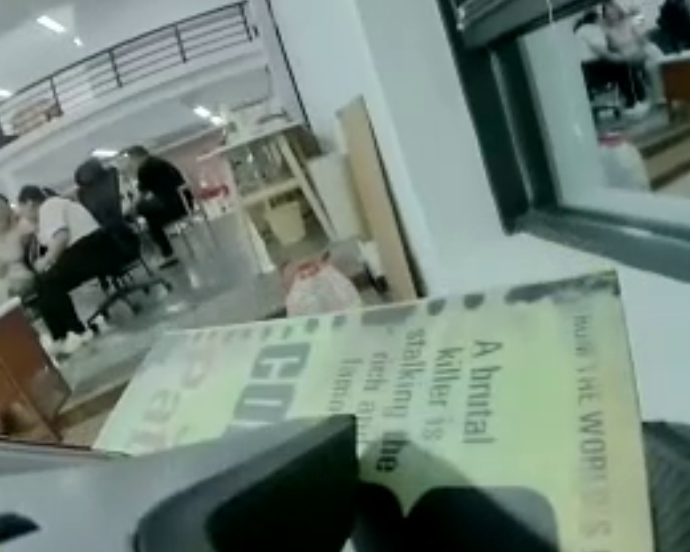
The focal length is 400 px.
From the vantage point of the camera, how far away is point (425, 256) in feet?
4.55

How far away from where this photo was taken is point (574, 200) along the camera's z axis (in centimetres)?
109.6

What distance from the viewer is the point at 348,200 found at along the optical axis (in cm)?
218.9

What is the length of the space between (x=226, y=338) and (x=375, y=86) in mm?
1096

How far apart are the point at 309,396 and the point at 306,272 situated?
127.3cm

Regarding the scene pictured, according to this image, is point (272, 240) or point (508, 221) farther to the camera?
point (272, 240)

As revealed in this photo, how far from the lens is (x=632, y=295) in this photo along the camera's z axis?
651mm

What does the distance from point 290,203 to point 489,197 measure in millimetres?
1780

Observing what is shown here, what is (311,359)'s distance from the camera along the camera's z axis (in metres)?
0.14

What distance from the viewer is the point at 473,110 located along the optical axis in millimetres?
1067

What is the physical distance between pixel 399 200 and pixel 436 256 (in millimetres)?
286

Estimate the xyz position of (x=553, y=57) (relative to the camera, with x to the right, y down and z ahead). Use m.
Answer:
(0.601, -0.683, 1.001)

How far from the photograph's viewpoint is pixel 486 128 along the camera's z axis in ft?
3.56

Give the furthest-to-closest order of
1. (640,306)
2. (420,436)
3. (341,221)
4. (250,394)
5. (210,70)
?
(210,70) > (341,221) > (640,306) > (250,394) > (420,436)

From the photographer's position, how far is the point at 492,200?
3.843 feet

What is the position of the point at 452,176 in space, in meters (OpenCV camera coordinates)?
(0.310, -0.298, 1.142)

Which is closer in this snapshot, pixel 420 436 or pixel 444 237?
pixel 420 436

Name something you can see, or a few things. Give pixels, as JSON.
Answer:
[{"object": "book", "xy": [455, 412]}]
